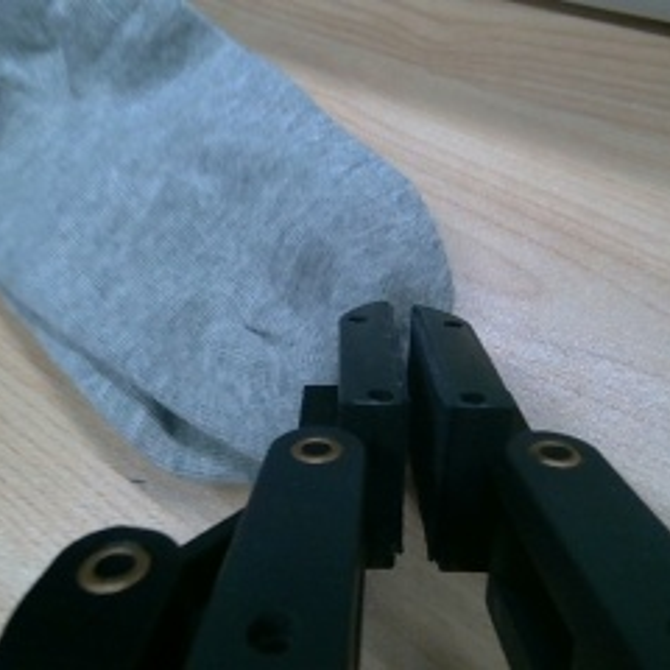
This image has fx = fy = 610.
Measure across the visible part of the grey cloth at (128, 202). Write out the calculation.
Actual size ≈ 8.1 cm
Edge pixels: (10, 304), (279, 73)
Size in the image = √((279 − 10)² + (304 − 73)²) = 355 px
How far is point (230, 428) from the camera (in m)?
0.10
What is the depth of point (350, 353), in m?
0.08
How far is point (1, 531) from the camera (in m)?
0.12
